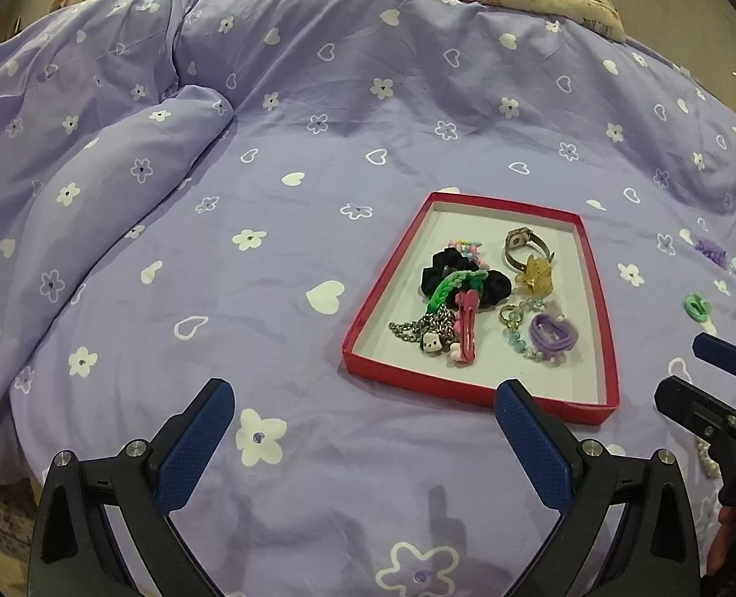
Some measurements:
- I need to know: is pixel (595, 321) nearer the camera than pixel (250, 243) is?
(A) No
(B) Yes
- B
- I need to know: is pixel (126, 339) nearer the camera than pixel (319, 90) is?
(A) No
(B) Yes
- B
- I need to know: is pixel (279, 431) nearer the camera than pixel (472, 502) is?
(A) No
(B) Yes
- A
